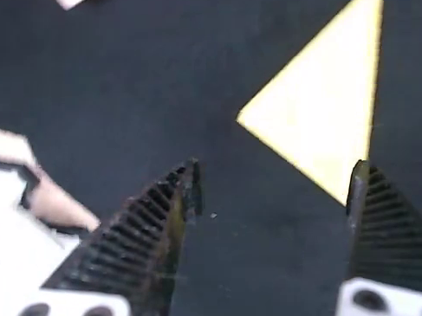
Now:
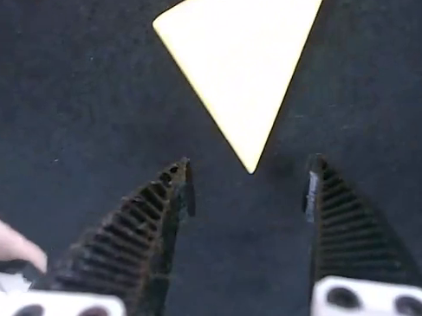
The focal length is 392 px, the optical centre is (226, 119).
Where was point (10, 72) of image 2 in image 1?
[75, 66]
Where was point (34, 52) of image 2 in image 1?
[95, 50]
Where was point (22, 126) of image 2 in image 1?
[83, 112]
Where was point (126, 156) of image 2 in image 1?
[171, 141]
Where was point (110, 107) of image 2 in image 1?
[159, 99]
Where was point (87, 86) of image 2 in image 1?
[139, 80]
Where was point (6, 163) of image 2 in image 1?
[69, 142]
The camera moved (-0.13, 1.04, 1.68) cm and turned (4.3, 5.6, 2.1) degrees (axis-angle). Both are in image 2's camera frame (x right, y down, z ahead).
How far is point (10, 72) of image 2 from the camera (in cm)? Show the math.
Match in image 1: (75, 66)
Lens distortion: small
With the camera's turn undone = (75, 66) rotated by (-4.3, -5.6, -2.1) degrees = (29, 101)
Disparity in y = 101 - 72 = 29 px
Pixels from centre = 101 - 119 = -18 px
Depth = (focal length * move down - pixels from centre * move ahead) / disparity = (392 * 1.04 - (-18) * 1.68) / 29 = (407.68 - (-30.24)) / 29 = 437.92 / 29 = 15.1 cm
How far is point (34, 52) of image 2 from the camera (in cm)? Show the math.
Match in image 1: (95, 50)
Lens distortion: small
With the camera's turn undone = (95, 50) rotated by (-4.3, -5.6, -2.1) degrees = (50, 84)
Disparity in y = 84 - 52 = 32 px
Pixels from centre = 84 - 119 = -35 px
Depth = (focal length * move down - pixels from centre * move ahead) / disparity = (392 * 1.04 - (-35) * 1.68) / 32 = (407.68 - (-58.8)) / 32 = 466.48 / 32 = 14.6 cm
